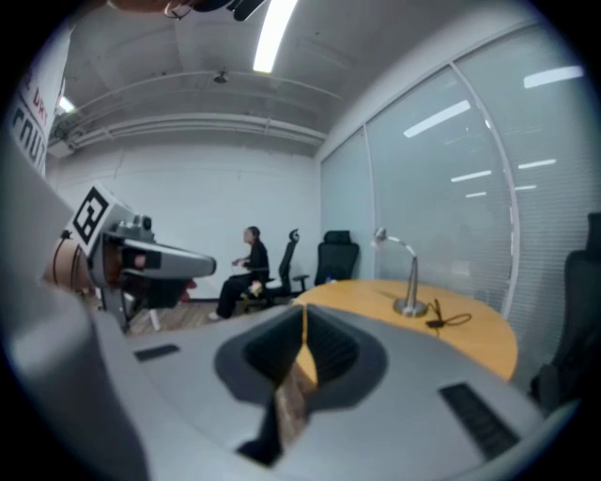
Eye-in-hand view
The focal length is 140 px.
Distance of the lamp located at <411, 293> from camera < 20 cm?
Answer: No
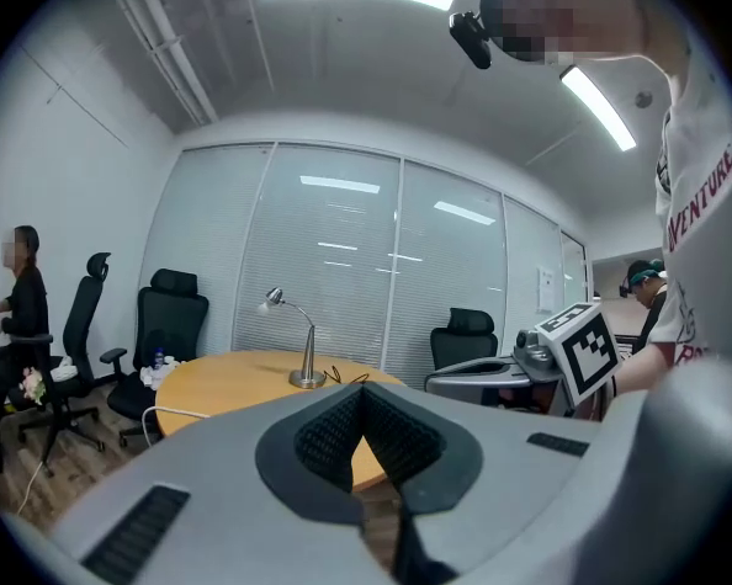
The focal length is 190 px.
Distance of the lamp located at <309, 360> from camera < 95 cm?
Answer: Yes
